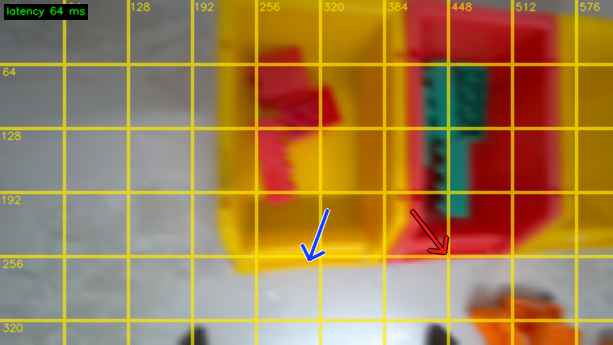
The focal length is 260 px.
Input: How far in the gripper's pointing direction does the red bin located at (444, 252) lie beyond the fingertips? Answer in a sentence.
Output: In the pointing direction, the distance still to close between the jaws and the red bin located at (444, 252) is 12 centimetres.
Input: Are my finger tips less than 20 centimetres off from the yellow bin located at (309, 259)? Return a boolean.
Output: True
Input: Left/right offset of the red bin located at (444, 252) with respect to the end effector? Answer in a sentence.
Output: With respect to the gripper tips, the lateral displacement of the red bin located at (444, 252) is 11 centimetres right.
